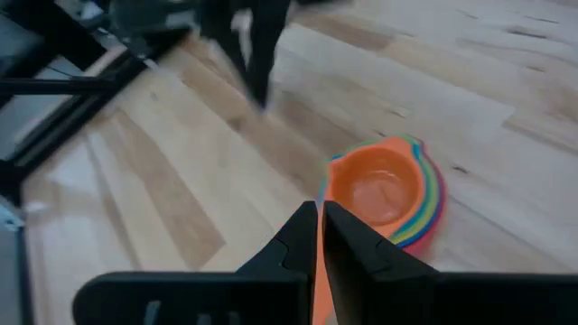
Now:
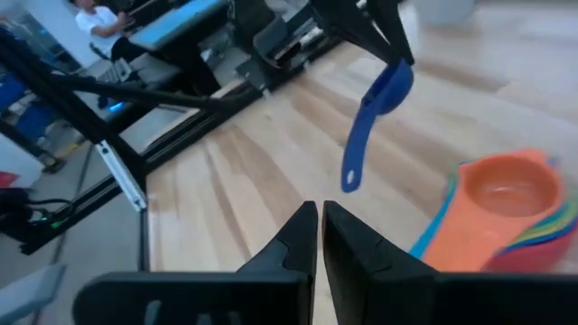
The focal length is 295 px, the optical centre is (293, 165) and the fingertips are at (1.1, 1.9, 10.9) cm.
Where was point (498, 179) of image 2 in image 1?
[367, 173]
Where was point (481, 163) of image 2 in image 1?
[351, 158]
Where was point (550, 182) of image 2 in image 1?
[413, 177]
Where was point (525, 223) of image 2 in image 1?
[387, 231]
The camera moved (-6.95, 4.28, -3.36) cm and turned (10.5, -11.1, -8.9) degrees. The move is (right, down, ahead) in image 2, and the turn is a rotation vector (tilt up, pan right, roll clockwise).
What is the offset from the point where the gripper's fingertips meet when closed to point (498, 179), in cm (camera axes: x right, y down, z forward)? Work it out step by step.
In image 1: (367, 173)
Lens distortion: small
With the camera's turn undone = (367, 173) rotated by (-10.5, 11.1, 8.9) degrees = (428, 248)
Disparity in x = 428 - 498 = -70 px
Pixels from centre = 428 - 293 = 135 px
Depth = (focal length * move right - pixels from centre * move ahead) / disparity = (295 * (-6.95) - 135 * (-3.36)) / (-70) = (-2050.25 - (-453.6)) / (-70) = -1596.65 / (-70) = 22.8 cm
Right of the camera: about 16.0 cm
Down from the camera: about 1.1 cm
Offset = (right, down, depth) - fingertips = (16.0, 1.1, 22.8) - (1.1, 1.9, 10.9) = (14.9, -0.8, 11.9) cm
Would closing now pinch that exact spot? no
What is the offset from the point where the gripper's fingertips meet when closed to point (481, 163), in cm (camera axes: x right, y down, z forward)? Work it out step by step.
In image 1: (351, 158)
Lens distortion: small
With the camera's turn undone = (351, 158) rotated by (-10.5, 11.1, 8.9) degrees = (411, 228)
Disparity in x = 411 - 481 = -70 px
Pixels from centre = 411 - 293 = 118 px
Depth = (focal length * move right - pixels from centre * move ahead) / disparity = (295 * (-6.95) - 118 * (-3.36)) / (-70) = (-2050.25 - (-396.48)) / (-70) = -1653.77 / (-70) = 23.6 cm
Right of the camera: about 15.2 cm
Down from the camera: about -0.1 cm
Offset = (right, down, depth) - fingertips = (15.2, -0.1, 23.6) - (1.1, 1.9, 10.9) = (14.1, -2.0, 12.7) cm
Would closing now pinch that exact spot? no
